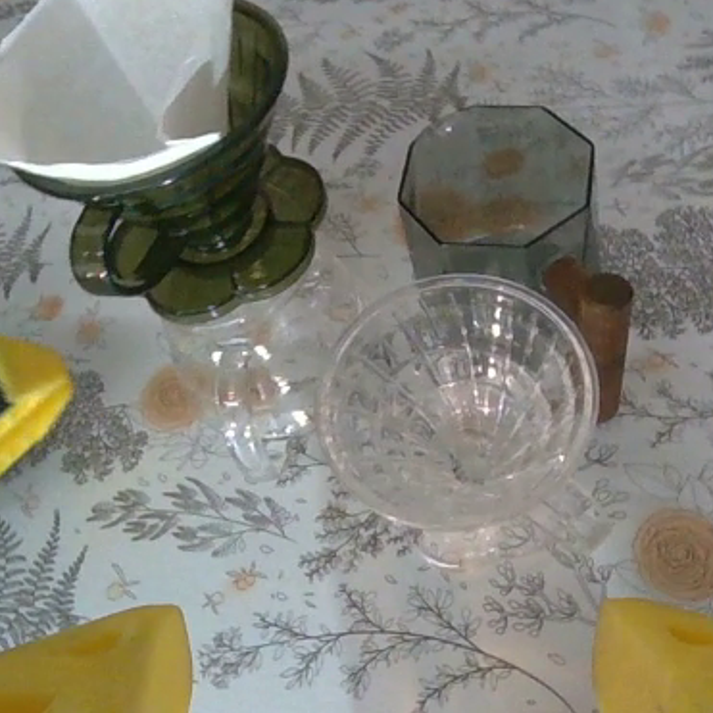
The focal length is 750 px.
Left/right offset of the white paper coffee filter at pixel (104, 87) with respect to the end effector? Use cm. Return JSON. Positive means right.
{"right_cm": -10.5}
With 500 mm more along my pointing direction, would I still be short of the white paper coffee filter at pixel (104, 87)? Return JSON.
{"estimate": false}
